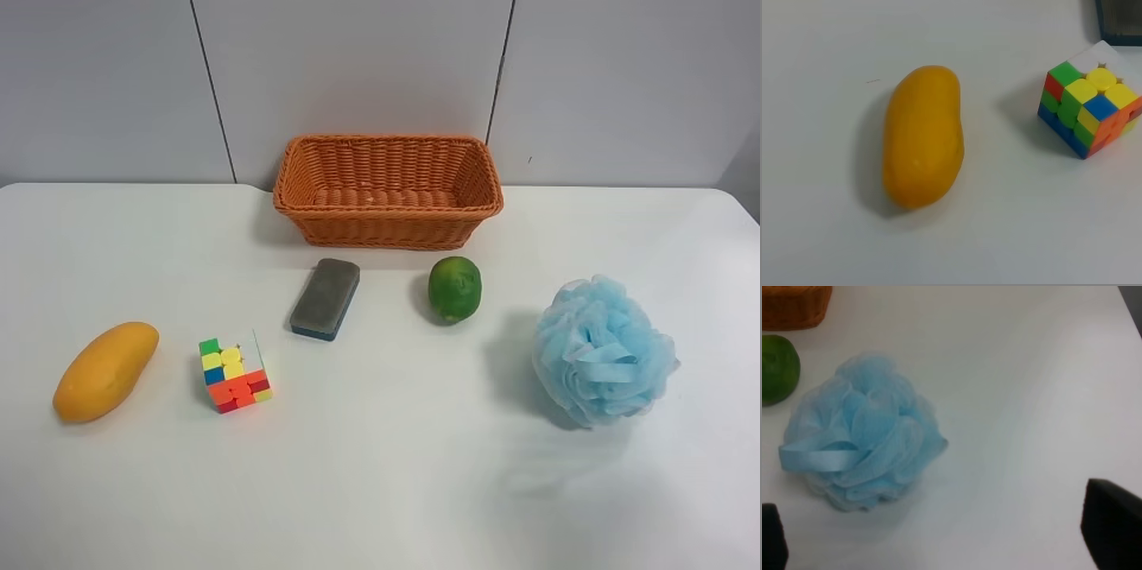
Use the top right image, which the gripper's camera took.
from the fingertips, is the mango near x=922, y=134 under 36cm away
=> Yes.
